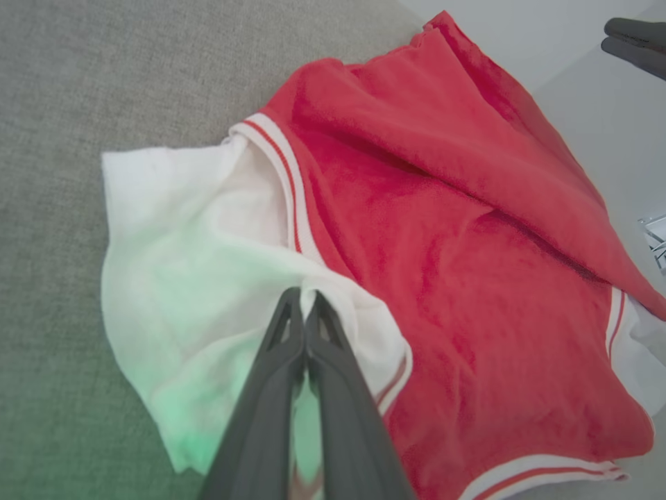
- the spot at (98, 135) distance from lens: 0.11 meters
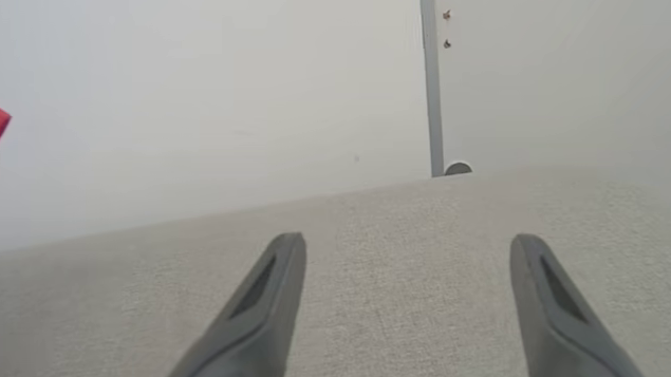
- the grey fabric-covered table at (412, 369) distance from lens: 0.29 meters
